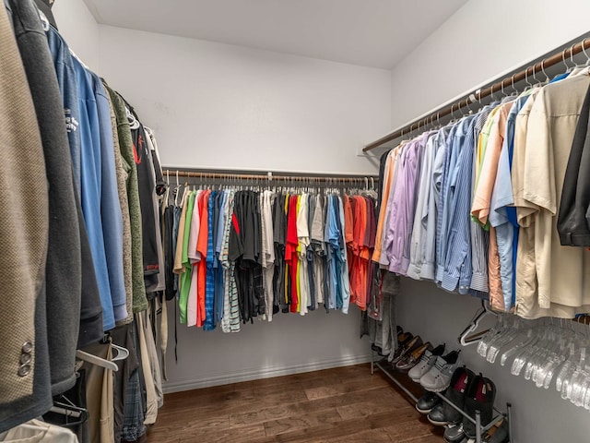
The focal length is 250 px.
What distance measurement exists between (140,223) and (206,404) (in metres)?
1.58

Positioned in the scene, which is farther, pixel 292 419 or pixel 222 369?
pixel 222 369

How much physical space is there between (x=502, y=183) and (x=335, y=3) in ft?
5.17

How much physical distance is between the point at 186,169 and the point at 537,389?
248cm

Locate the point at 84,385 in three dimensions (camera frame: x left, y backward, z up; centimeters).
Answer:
(76, -89, -59)

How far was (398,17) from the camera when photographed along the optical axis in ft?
5.72

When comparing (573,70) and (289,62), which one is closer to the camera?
(573,70)

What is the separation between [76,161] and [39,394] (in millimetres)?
471

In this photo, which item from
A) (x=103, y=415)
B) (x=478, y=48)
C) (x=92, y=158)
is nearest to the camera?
(x=92, y=158)

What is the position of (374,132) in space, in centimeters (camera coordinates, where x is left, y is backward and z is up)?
(-75, -233, 84)

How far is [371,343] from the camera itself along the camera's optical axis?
7.45ft

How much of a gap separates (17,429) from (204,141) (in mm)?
1748

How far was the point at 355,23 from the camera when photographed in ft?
5.88

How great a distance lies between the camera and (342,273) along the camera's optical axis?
5.78 feet

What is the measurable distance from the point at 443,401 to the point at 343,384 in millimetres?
706

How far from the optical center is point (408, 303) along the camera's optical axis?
7.10 ft

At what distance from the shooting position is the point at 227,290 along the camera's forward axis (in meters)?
1.61

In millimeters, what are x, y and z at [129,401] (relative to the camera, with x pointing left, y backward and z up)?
(830, -1238, -904)

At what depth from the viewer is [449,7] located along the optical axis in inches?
65.5

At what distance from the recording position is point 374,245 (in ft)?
5.49

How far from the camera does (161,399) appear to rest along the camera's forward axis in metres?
1.50

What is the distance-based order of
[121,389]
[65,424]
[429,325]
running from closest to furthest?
[65,424], [121,389], [429,325]
